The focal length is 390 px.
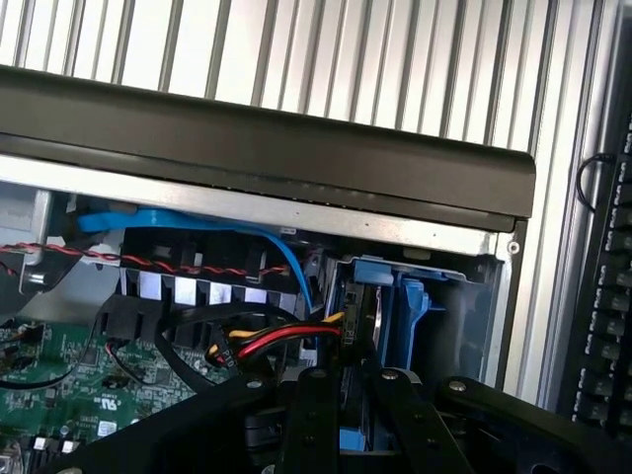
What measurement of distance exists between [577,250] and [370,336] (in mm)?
261

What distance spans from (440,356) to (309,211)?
0.386 feet

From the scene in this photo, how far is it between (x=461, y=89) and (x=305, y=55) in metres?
0.138

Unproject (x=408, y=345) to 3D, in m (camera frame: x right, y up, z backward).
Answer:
(0.046, -0.052, -0.193)

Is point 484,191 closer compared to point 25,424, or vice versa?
point 484,191

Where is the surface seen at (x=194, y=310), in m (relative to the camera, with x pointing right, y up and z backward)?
(-0.061, -0.035, -0.195)

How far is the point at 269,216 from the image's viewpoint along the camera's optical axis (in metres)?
0.154

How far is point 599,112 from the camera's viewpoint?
0.333 metres

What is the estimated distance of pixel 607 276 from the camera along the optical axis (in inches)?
11.94

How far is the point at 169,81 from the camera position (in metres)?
0.325

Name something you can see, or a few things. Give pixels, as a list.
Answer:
- disk (387, 296)

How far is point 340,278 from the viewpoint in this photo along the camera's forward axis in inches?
6.93

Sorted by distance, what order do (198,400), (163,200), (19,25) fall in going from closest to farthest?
(198,400)
(163,200)
(19,25)

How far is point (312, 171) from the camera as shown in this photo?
0.154 metres

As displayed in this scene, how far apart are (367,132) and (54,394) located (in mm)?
307

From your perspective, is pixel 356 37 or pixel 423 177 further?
pixel 356 37

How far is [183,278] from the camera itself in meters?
0.221

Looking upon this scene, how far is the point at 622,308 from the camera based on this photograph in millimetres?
292
